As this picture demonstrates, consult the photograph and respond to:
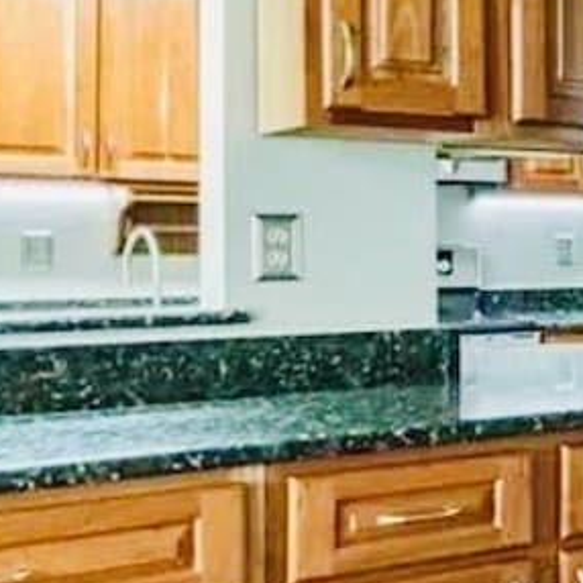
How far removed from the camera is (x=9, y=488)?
159cm

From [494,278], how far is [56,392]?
3764 millimetres

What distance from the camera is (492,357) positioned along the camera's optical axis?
119 inches

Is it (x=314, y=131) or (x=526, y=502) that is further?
(x=314, y=131)

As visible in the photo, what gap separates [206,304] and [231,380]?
176 mm

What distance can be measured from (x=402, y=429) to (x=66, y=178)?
155 centimetres

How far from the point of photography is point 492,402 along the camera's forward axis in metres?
2.14

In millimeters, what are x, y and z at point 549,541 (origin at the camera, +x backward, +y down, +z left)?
(-1986, 391, -403)

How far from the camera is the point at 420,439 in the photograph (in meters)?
1.86

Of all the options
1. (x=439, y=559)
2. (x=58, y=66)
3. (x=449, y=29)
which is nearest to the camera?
(x=439, y=559)

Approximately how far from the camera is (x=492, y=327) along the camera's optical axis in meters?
4.87

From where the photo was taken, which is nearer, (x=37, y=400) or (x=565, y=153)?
(x=37, y=400)

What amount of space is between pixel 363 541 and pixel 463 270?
386 centimetres

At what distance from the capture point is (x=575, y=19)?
2.43 meters

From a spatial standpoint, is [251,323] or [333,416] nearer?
[333,416]

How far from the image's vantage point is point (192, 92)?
3102 mm

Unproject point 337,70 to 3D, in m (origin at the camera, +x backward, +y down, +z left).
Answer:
(-2.21, -0.38, -0.08)

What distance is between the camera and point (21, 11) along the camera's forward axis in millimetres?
2894

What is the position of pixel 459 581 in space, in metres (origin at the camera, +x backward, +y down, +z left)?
(-1.91, 0.43, -0.25)

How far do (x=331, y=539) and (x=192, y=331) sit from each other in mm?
672

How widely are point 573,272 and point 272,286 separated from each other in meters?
3.70

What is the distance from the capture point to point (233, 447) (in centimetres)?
174

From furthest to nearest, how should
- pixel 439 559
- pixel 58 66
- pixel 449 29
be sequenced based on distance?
pixel 58 66
pixel 449 29
pixel 439 559
